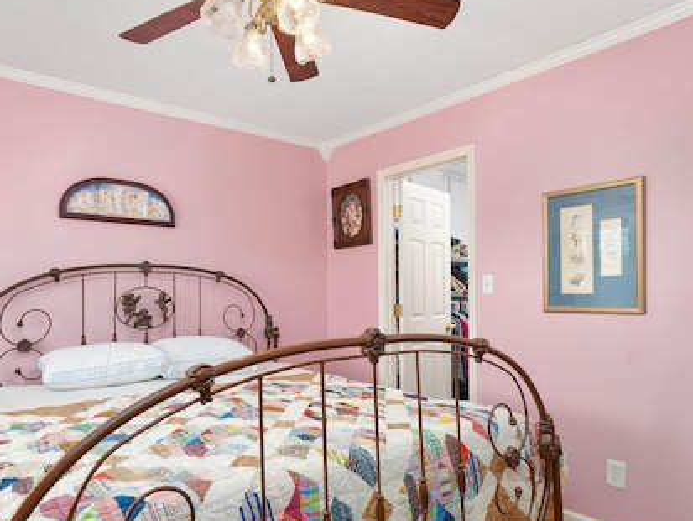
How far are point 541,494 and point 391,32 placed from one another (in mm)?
2147

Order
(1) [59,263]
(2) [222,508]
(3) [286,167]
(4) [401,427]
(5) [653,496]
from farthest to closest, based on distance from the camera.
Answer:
(3) [286,167] > (1) [59,263] > (5) [653,496] > (4) [401,427] > (2) [222,508]

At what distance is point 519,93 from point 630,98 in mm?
599

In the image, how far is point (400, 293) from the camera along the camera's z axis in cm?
370

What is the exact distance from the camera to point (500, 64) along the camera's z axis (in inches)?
110

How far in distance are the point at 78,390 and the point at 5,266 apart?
89 centimetres

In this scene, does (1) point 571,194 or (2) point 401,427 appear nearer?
(2) point 401,427

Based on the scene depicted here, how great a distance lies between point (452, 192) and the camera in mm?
5122

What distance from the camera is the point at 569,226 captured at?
2.64 metres

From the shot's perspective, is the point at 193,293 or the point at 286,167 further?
the point at 286,167

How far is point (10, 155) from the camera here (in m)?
2.66

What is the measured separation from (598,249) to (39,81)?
3.19 meters

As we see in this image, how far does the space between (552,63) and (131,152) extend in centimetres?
255

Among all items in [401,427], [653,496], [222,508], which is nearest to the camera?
[222,508]

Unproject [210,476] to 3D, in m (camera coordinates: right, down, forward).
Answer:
(-0.35, 0.56, 1.22)

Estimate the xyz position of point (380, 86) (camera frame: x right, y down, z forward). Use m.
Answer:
(0.20, -1.06, 3.04)

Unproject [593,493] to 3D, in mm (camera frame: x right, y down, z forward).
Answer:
(1234, 1172, 2477)

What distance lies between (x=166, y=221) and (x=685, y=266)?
9.48ft

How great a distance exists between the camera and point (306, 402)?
2026 millimetres

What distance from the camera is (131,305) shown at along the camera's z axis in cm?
302

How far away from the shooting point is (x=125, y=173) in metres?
3.09

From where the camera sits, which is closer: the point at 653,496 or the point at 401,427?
the point at 401,427

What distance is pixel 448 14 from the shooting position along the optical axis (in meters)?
1.62
